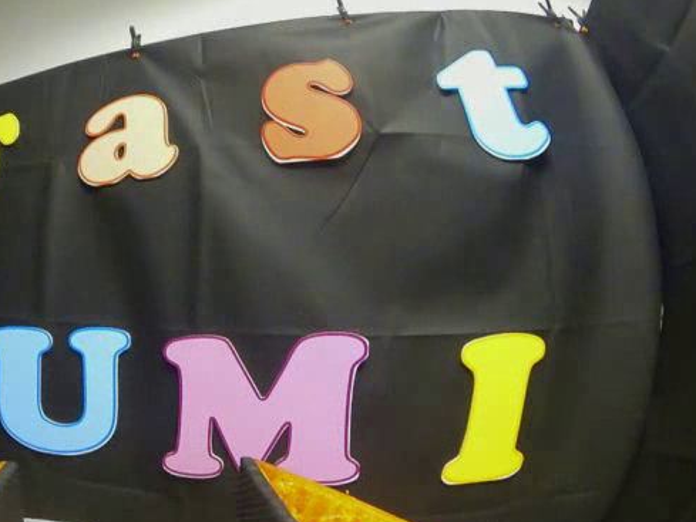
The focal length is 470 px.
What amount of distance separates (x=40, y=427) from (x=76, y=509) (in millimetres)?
216

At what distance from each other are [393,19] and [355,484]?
44.09 inches

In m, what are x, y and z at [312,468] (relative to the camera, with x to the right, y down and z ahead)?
(-0.028, 0.400, 0.727)

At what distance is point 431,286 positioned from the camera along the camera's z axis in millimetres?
825

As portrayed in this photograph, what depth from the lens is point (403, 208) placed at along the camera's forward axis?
859 mm

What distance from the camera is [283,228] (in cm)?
83.6

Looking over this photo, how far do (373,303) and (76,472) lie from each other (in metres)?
0.677

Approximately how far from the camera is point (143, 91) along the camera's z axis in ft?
3.002

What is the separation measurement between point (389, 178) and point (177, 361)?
55.3cm

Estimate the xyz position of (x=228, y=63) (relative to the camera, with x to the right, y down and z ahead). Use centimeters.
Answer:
(-23.3, -52.1, 95.1)

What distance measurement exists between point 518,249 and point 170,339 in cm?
69.0

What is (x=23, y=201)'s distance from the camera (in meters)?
0.833

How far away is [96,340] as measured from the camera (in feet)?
2.475

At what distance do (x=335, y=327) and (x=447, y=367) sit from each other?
0.224 m

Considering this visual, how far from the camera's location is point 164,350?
76.1 centimetres

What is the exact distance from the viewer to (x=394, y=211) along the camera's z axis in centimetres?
85.5

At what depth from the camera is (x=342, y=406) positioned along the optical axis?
75.8cm

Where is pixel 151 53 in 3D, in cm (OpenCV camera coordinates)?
(-43.3, -60.1, 96.1)
